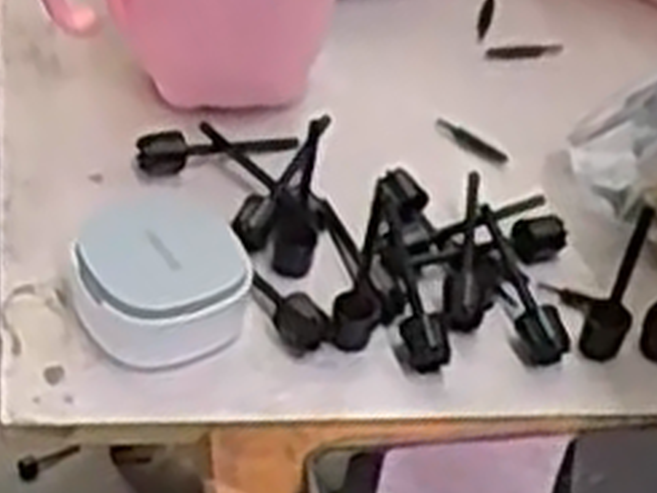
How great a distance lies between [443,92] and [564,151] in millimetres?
60

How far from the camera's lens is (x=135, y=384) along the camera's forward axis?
48.4cm

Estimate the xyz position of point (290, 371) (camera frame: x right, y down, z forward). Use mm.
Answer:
(-12, 41, 496)

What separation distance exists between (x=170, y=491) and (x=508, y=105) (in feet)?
2.56

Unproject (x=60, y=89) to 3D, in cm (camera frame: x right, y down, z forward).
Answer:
(-10.5, -6.2, 58.4)

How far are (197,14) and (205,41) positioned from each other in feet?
0.03

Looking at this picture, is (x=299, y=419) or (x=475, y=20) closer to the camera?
(x=299, y=419)

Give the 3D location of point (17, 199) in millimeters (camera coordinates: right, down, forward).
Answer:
(-112, -17, 536)

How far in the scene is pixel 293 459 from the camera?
1.513 ft

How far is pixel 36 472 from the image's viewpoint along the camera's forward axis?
1.32 m

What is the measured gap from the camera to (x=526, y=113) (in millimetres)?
615

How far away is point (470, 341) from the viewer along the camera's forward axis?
0.51m

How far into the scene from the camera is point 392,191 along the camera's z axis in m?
0.55

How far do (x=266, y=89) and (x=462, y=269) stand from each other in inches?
4.36

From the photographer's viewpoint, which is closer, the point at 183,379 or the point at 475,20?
the point at 183,379

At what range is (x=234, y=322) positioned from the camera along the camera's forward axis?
19.23 inches

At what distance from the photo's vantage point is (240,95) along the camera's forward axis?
57.5 centimetres

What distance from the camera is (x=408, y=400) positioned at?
48.9cm

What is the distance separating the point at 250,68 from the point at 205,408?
0.15 metres

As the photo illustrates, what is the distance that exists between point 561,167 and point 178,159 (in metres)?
0.15
